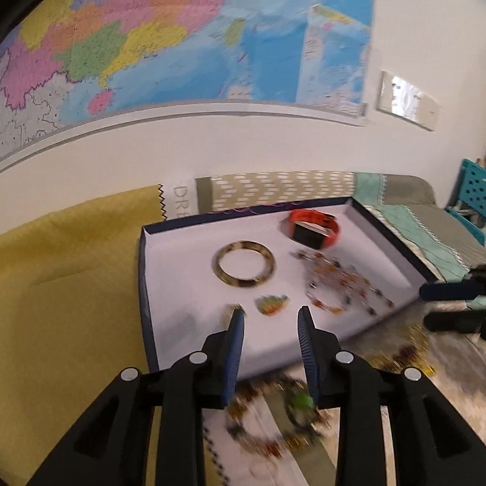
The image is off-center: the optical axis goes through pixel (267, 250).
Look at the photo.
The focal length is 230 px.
**What is the position of the orange watch expressed in the camera frame? Axes: x forward, y right, z down. Answer in centimetres.**
(26.4, 5.1, -3.5)

